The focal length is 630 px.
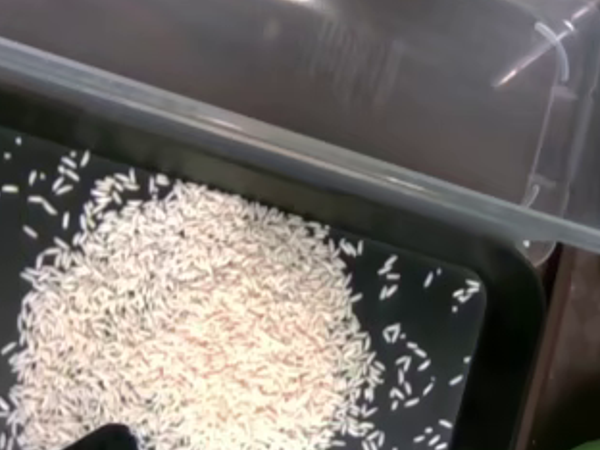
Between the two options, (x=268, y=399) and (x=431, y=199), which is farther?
(x=268, y=399)

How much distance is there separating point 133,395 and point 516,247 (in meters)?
0.177

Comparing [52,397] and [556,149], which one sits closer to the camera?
[52,397]

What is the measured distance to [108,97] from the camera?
0.179 m

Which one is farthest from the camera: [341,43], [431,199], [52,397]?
[341,43]

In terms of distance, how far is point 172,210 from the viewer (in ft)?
0.907

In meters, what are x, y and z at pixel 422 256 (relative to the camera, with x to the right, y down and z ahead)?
(0.057, 0.015, 0.284)

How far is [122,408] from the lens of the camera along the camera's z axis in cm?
26.9

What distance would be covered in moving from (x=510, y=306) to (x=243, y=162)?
137mm

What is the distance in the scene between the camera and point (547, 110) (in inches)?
11.45

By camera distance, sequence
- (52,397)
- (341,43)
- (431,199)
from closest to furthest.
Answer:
(431,199), (52,397), (341,43)

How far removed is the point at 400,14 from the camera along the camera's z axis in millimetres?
290

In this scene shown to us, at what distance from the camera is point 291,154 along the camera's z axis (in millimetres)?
183

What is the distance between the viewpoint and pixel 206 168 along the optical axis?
10.88 inches

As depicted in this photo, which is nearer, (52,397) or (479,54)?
(52,397)

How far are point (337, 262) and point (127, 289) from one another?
0.089 meters

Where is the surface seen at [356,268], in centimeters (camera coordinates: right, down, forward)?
(2.6, 2.0, 28.1)

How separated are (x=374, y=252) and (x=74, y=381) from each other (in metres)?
0.136

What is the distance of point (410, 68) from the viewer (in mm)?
289

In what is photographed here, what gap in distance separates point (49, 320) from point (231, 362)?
75 millimetres

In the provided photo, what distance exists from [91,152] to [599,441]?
10.38 inches

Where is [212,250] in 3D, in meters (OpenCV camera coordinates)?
(-0.036, 0.011, 0.276)

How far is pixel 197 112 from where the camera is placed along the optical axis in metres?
0.180
